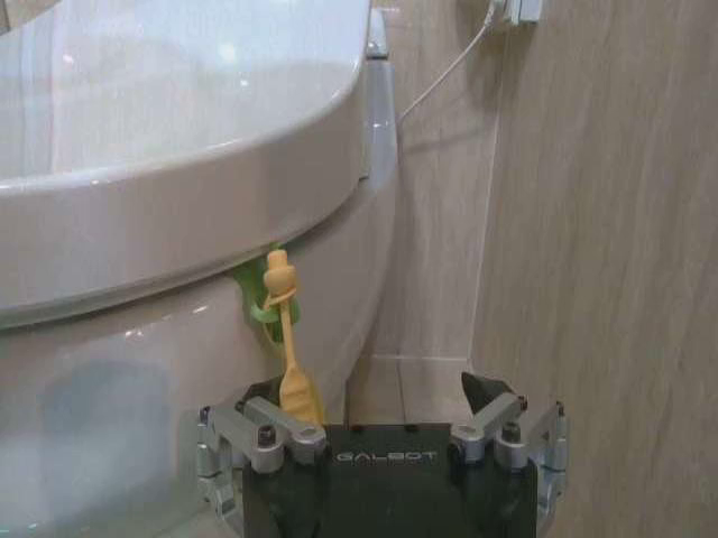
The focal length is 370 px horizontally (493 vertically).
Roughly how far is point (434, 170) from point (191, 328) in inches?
24.63

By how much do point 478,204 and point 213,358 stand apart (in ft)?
2.137

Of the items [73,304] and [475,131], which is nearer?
[73,304]

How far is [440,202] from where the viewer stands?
2.452 feet

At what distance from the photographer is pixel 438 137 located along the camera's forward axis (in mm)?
723

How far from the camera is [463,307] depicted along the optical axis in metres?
0.793

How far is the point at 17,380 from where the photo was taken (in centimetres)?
15.1

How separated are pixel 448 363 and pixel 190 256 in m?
0.717

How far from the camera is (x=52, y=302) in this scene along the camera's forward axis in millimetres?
141

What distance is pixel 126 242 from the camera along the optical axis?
0.149m

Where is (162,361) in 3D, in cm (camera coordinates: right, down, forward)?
(-9.8, 3.2, 17.4)

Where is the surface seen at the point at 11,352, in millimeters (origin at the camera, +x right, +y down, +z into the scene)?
(-147, 25, 149)

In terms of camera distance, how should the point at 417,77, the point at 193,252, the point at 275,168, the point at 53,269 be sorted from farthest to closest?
the point at 417,77
the point at 275,168
the point at 193,252
the point at 53,269

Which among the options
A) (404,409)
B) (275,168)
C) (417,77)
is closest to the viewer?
(275,168)

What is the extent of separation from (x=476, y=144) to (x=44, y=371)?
2.322 ft

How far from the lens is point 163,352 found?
17.4 cm

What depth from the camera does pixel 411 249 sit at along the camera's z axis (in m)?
0.766

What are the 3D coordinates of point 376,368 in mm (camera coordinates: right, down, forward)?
(24, 158, 816)

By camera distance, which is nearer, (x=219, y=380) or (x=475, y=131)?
(x=219, y=380)

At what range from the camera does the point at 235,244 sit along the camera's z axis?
18.4 cm

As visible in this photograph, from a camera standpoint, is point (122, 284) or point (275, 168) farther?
point (275, 168)

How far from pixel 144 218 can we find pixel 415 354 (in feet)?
2.344
